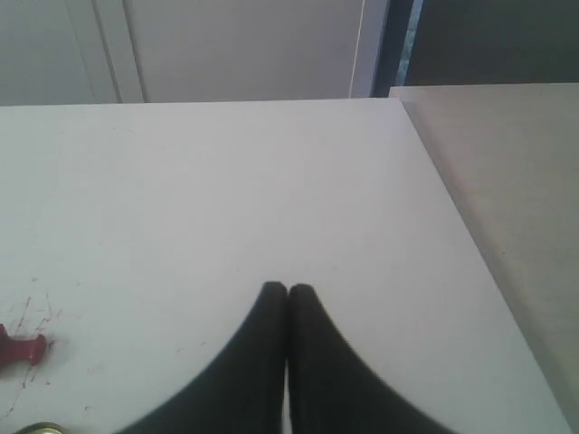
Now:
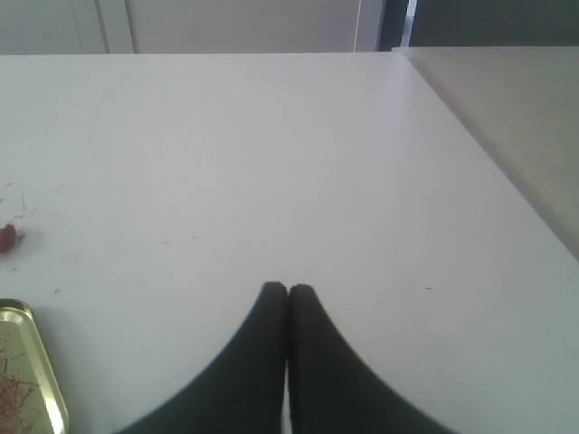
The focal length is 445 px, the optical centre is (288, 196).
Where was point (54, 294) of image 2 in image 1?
[87, 410]
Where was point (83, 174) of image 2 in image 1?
[99, 264]
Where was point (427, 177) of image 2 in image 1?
[416, 265]
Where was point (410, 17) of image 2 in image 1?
[406, 44]
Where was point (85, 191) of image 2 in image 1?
[103, 285]
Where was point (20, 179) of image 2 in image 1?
[41, 272]
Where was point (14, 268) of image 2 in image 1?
[49, 381]
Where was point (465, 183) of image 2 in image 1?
[451, 272]
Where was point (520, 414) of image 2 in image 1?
out of view
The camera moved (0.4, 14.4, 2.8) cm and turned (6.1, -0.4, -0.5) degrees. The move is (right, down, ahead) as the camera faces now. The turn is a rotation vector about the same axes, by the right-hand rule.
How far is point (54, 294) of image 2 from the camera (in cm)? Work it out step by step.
Match in image 1: (87, 410)
Lens distortion: small
With the camera's turn undone = (87, 410) rotated by (-6.1, 0.4, 0.5) degrees = (77, 469)
Disparity in y = 469 − 294 = 175 px
Pixels from centre = 469 − 196 = 273 px
Depth = (focal length × move down − pixels from centre × move ahead) ÷ disparity = (445 × 14.4 − 273 × 2.8) ÷ 175 = (6408 − 764.4) ÷ 175 = 5643.6 ÷ 175 = 32.2 cm
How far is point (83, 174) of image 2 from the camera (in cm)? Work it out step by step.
Match in image 1: (99, 264)
Lens distortion: small
With the camera's turn undone = (99, 264) rotated by (-6.1, 0.4, 0.5) degrees = (98, 312)
Disparity in y = 312 − 174 = 138 px
Pixels from centre = 312 − 196 = 116 px
Depth = (focal length × move down − pixels from centre × move ahead) ÷ disparity = (445 × 14.4 − 116 × 2.8) ÷ 138 = (6408 − 324.8) ÷ 138 = 6083.2 ÷ 138 = 44.1 cm
